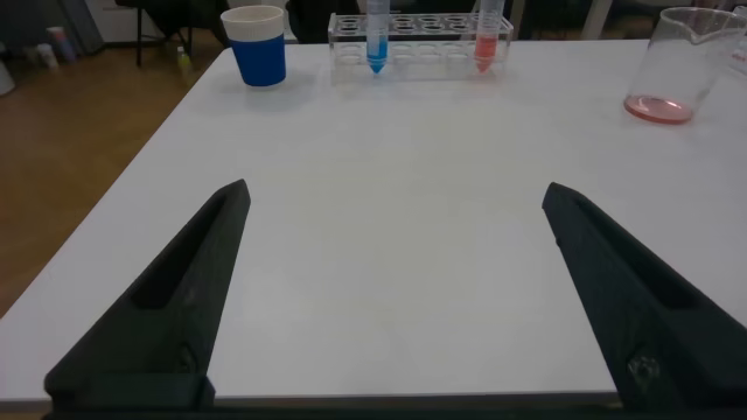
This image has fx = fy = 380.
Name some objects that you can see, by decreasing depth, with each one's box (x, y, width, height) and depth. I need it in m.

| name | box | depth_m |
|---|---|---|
| yellow bottle | [177, 47, 18, 38] | 2.145 |
| clear test tube rack | [328, 13, 186, 70] | 0.597 |
| tube with red liquid | [474, 0, 31, 72] | 0.510 |
| tube with blue liquid | [366, 0, 24, 74] | 0.475 |
| blue and white cup | [221, 6, 65, 80] | 0.452 |
| glass beaker | [624, 7, 123, 117] | 0.373 |

